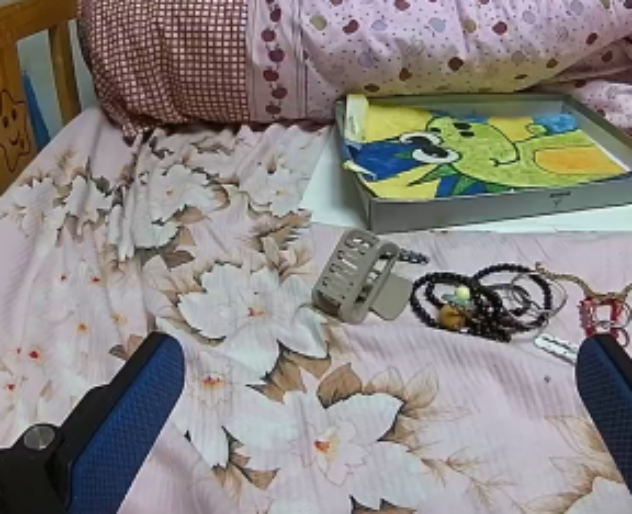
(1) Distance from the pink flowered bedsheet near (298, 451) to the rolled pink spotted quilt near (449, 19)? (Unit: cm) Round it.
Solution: 50 cm
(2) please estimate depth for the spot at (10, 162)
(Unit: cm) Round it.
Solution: 48 cm
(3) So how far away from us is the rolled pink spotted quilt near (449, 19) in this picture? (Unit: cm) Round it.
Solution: 49 cm
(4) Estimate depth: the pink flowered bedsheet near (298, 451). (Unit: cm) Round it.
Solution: 23 cm
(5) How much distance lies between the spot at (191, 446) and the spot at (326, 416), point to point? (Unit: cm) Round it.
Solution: 8 cm
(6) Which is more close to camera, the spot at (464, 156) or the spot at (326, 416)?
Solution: The spot at (326, 416)
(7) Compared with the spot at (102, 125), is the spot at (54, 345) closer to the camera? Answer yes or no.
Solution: Yes
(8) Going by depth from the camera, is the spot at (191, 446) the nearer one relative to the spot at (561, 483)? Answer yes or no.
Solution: No
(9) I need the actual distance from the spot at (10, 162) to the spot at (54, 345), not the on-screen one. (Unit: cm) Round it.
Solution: 34 cm
